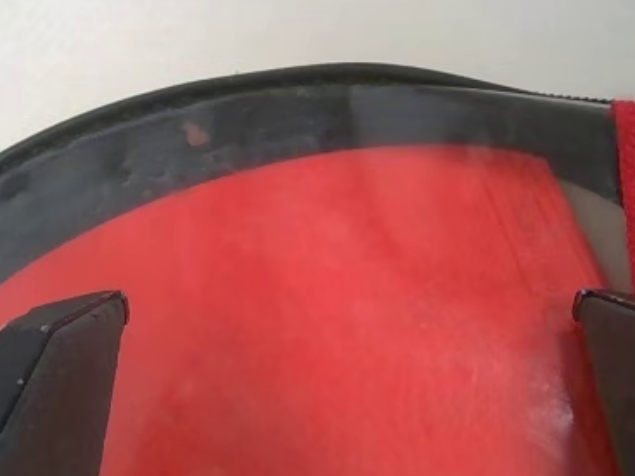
Input: How far away does the spot at pixel <549, 329> sit from the point where this was shot, in m?
Output: 0.106m.
Input: How far away does the spot at pixel <96, 177> sit from the point where this was shot, in m?
Output: 0.135m.
Input: How far away does the spot at pixel <177, 199> sit from the point where this was shot, in m?
Output: 0.133m.
Input: How far away does the spot at pixel <566, 253> sit from the point where this was shot, in m?
Output: 0.113m.
Input: How far away does the spot at pixel <106, 111> sit from the point where this was shot, in m?
Output: 0.142m.
